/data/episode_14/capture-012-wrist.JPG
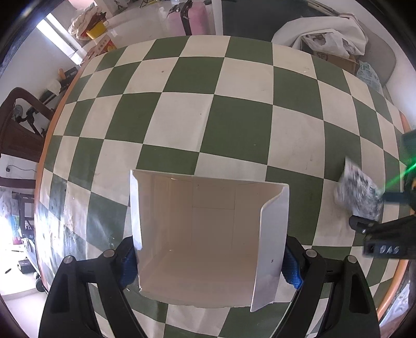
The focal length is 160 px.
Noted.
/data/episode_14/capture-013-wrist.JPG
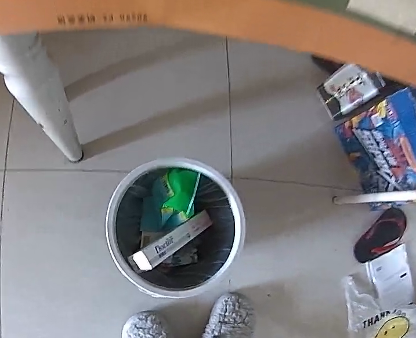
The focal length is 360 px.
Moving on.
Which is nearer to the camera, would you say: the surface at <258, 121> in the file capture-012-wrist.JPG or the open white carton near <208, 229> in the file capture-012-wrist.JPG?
The open white carton near <208, 229> in the file capture-012-wrist.JPG.
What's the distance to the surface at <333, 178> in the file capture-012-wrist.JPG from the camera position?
15.5cm.
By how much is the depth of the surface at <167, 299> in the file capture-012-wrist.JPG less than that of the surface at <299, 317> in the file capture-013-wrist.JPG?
81.0cm.
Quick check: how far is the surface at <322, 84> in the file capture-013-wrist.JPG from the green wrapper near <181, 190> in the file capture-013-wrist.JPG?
64.9cm.
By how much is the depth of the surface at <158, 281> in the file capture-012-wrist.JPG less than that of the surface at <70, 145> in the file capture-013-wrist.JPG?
62.1cm.
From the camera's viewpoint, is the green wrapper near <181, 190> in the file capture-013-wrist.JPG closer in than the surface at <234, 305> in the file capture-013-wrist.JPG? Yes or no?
Yes.
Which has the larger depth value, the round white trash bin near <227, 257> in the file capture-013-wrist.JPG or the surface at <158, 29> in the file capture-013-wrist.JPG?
The surface at <158, 29> in the file capture-013-wrist.JPG.
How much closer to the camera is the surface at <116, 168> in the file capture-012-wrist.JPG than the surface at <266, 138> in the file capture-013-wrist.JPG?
79.1cm.
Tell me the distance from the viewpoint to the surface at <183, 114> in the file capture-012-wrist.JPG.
18.6cm.
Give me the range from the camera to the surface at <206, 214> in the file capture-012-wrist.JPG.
13.5cm.
